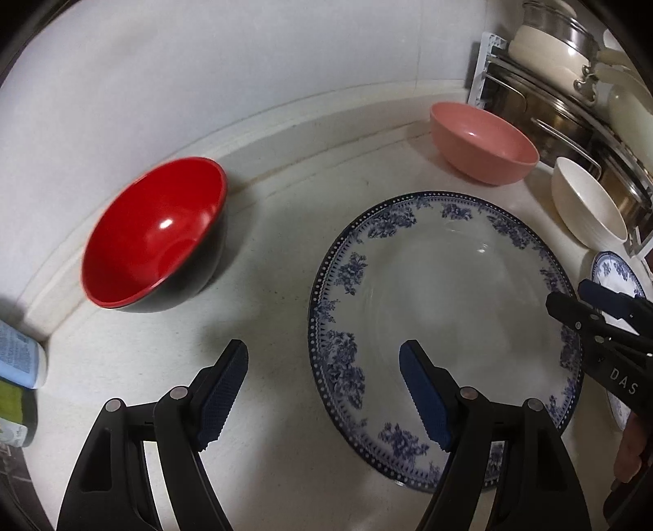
Depth reading at the large blue-patterned plate at (444, 310) in centimetres? Don't use digits. fifteen centimetres
If I'm looking through this camera, how far away is the pink bowl at (485, 143) in centimetres? Don't use digits. twenty-three centimetres
Does the camera see the spot at pixel (236, 384) from a shorter distance than the spot at pixel (385, 227)? yes
the depth at the spot at pixel (476, 256) in centimetres? Don't use digits. seventeen centimetres
How far are the pink bowl at (485, 143) and the large blue-patterned plate at (444, 310) from each other in centimetres? Don't use digits. twenty-three centimetres
Estimate depth: the spot at pixel (432, 155). Give it in centimetres. Don't use digits. twenty-four centimetres
How far is the spot at pixel (420, 435) to the spot at pixel (476, 256) in centimetres? Don't use digits. fourteen centimetres
